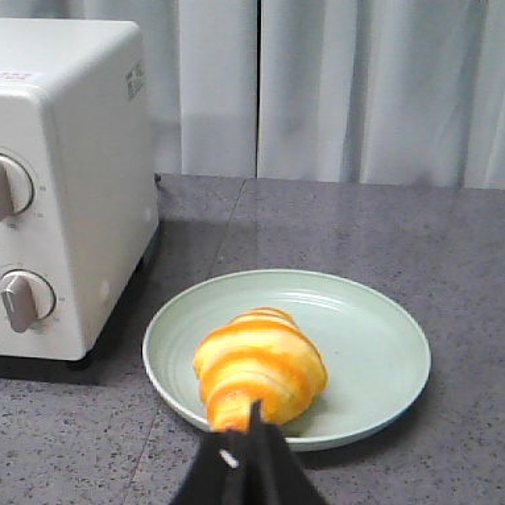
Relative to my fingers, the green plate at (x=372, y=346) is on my right.
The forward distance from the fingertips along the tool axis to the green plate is 33.6 centimeters.
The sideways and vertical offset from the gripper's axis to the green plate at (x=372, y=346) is 9.7 centimeters to the right and 12.6 centimeters down.
